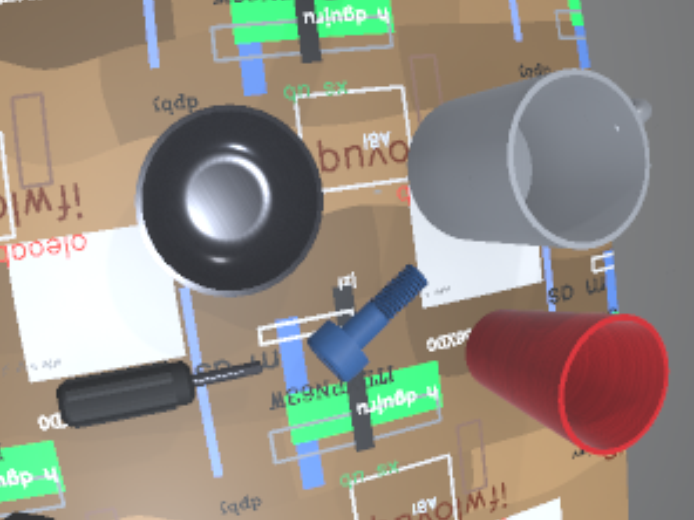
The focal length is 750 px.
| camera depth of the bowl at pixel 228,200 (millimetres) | 369 |
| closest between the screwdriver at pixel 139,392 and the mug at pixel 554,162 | screwdriver |
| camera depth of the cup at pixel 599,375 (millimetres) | 384 |
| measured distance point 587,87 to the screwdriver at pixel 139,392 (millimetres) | 256 |
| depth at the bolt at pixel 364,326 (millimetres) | 378 |
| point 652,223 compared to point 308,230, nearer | point 308,230 |
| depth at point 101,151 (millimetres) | 350 |
